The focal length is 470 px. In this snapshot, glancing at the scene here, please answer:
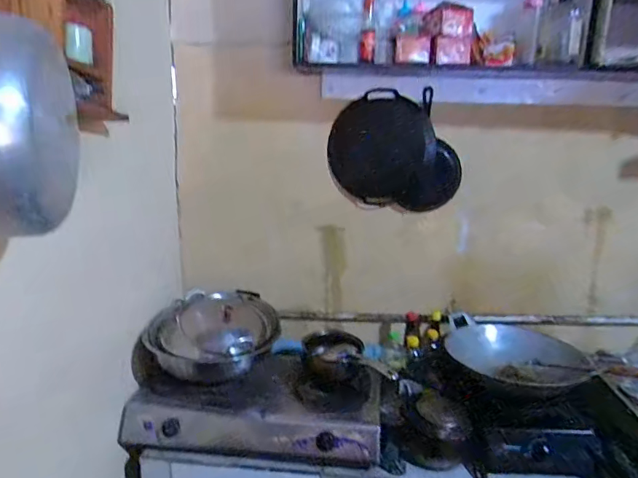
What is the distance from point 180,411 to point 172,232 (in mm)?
629

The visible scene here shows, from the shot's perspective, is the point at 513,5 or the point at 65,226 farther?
the point at 65,226

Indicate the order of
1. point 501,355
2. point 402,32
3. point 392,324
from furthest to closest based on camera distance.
point 392,324
point 501,355
point 402,32

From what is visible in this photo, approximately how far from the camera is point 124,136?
1.507m

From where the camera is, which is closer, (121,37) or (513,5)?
(513,5)

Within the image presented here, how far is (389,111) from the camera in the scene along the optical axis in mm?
1500

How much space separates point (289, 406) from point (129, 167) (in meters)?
0.925

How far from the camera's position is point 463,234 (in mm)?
1585

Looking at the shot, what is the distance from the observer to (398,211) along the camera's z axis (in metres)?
1.524

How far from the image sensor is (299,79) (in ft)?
5.024

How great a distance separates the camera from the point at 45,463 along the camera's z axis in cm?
148.7

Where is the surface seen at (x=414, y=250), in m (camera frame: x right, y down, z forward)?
(0.314, 0.037, 1.541)

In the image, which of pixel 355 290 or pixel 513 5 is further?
pixel 355 290

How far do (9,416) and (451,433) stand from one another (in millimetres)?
1324

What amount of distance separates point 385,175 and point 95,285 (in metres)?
1.044

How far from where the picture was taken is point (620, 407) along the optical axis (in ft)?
4.098

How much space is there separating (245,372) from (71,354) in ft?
2.225

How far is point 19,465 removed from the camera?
1.448 meters

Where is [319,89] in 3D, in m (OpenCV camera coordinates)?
(0.001, -0.481, 1.511)

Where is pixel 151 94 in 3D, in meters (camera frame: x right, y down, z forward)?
(-0.561, -0.485, 1.576)

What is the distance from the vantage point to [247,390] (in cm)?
129.4

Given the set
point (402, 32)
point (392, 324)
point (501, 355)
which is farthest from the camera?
point (392, 324)

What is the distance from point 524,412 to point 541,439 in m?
0.072
